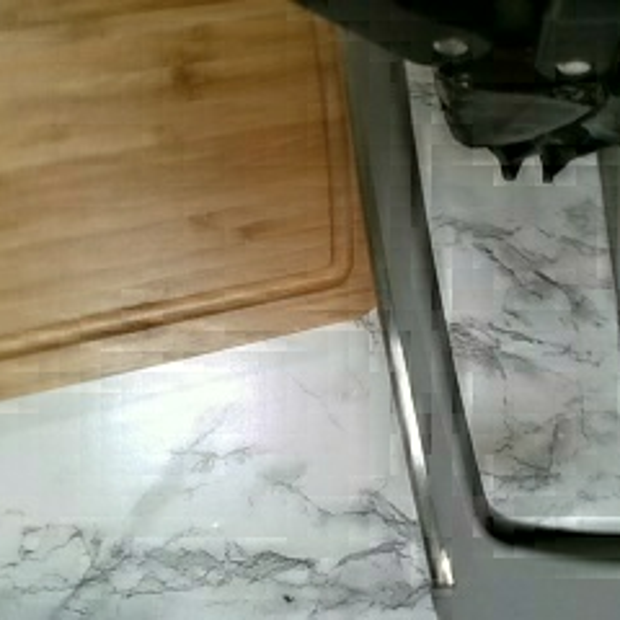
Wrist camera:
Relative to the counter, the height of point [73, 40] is 20 mm.
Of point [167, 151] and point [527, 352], point [527, 352] is lower.
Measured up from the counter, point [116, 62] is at 20 mm.
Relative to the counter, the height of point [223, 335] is 20 mm.
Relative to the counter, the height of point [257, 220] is 20 mm.
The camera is 344 mm above the counter.
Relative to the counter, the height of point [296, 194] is 20 mm.
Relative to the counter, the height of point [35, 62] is 20 mm.
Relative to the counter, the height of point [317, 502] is 0 mm.
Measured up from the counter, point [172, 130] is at 20 mm.
